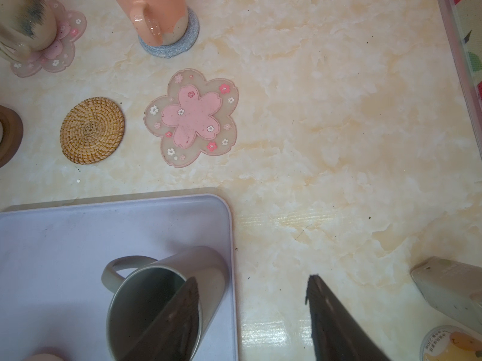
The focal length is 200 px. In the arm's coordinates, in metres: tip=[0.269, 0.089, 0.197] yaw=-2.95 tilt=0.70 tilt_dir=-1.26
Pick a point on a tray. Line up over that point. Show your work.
Tray: at (37, 301)
Spot straight below the gripper: (264, 245)
Gap right in the image ≈ -0.318 m
Gap up in the image ≈ -0.070 m
Image right, in the arm's axes = (cos(yaw), sin(yaw)) = (cos(-2.95), sin(-2.95)) = (-0.982, -0.190)
Image up, in the arm's axes = (-sin(yaw), cos(yaw)) = (0.190, -0.982)
Move = gap right × image right + gap up × image up = -0.318 × (-0.982, -0.190) + (-0.070) × (0.190, -0.982) = (0.299, 0.129) m
Goal = tip + move = (0.269, 0.089) + (0.299, 0.129) = (0.568, 0.218) m
Length of the move = √(0.299² + 0.129²) = 0.326 m
Lined up before moving (within 0.02 m)? 0.326 ≥ 0.02, so no
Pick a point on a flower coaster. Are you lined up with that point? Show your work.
Flower coaster: at (186, 117)
Spot straight below the gripper: (264, 245)
Gap right in the image ≈ -0.120 m
Gap up in the image ≈ 0.181 m
Image right, in the arm's axes = (cos(yaw), sin(yaw)) = (cos(-2.95), sin(-2.95)) = (-0.982, -0.190)
Image up, in the arm's axes = (-sin(yaw), cos(yaw)) = (0.190, -0.982)
Move = gap right × image right + gap up × image up = -0.120 × (-0.982, -0.190) + 0.181 × (0.190, -0.982) = (0.152, -0.155) m
Goal = tip + move = (0.269, 0.089) + (0.152, -0.155) = (0.421, -0.066) m
Length of the move = √(0.152² + (-0.155)²) = 0.217 m
Lined up (within 0.02 m)? 0.217 ≥ 0.02, so no
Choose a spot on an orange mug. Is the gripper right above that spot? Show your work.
Orange mug: at (158, 18)
Spot straight below the gripper: (264, 245)
Gap right in the image ≈ -0.142 m
Gap up in the image ≈ 0.292 m
Image right, in the arm's axes = (cos(yaw), sin(yaw)) = (cos(-2.95), sin(-2.95)) = (-0.982, -0.190)
Image up, in the arm's axes = (-sin(yaw), cos(yaw)) = (0.190, -0.982)
Move = gap right × image right + gap up × image up = -0.142 × (-0.982, -0.190) + 0.292 × (0.190, -0.982) = (0.195, -0.260) m
Goal = tip + move = (0.269, 0.089) + (0.195, -0.260) = (0.464, -0.171) m
Length of the move = √(0.195² + (-0.260)²) = 0.325 m
Lined up (within 0.02 m)? 0.325 ≥ 0.02, so no
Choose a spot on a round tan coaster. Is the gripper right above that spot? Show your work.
Round tan coaster: at (94, 123)
Spot straight below the gripper: (264, 245)
Gap right in the image ≈ -0.273 m
Gap up in the image ≈ 0.177 m
Image right, in the arm's axes = (cos(yaw), sin(yaw)) = (cos(-2.95), sin(-2.95)) = (-0.982, -0.190)
Image up, in the arm's axes = (-sin(yaw), cos(yaw)) = (0.190, -0.982)
Move = gap right × image right + gap up × image up = -0.273 × (-0.982, -0.190) + 0.177 × (0.190, -0.982) = (0.302, -0.122) m
Goal = tip + move = (0.269, 0.089) + (0.302, -0.122) = (0.571, -0.033) m
Length of the move = √(0.302² + (-0.122)²) = 0.326 m
Lined up (within 0.02 m)? 0.326 ≥ 0.02, so no
